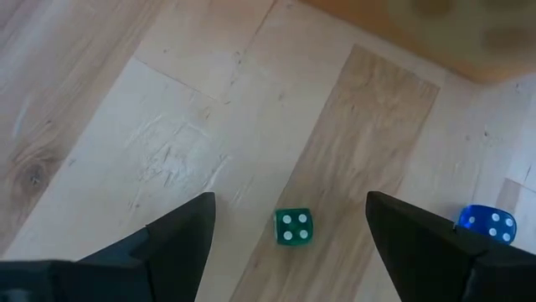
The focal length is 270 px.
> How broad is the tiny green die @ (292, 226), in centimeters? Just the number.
1.4
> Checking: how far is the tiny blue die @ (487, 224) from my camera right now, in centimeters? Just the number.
10.7
